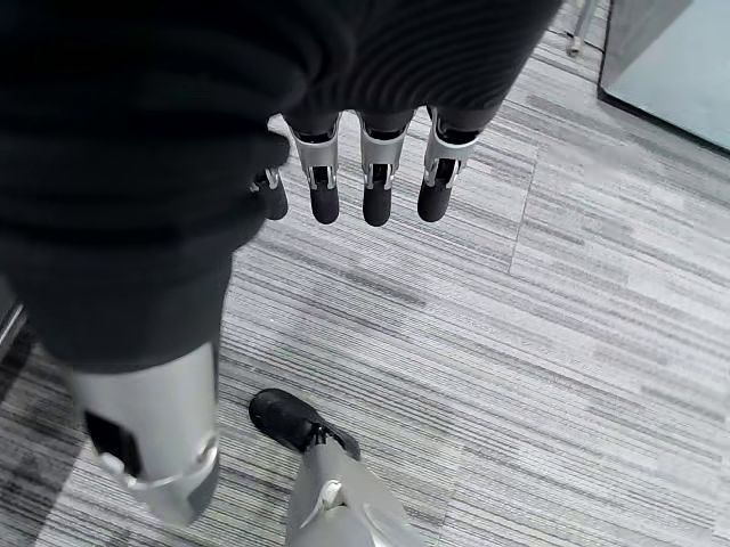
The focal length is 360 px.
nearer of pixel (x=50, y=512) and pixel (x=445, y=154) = pixel (x=445, y=154)
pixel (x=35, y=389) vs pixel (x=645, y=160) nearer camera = pixel (x=35, y=389)
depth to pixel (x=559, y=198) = 27.3 inches
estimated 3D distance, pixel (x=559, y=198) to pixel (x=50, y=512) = 38.0 inches
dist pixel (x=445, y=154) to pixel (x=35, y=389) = 25.5 inches
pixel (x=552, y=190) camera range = 27.4 inches
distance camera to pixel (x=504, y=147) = 28.1 inches
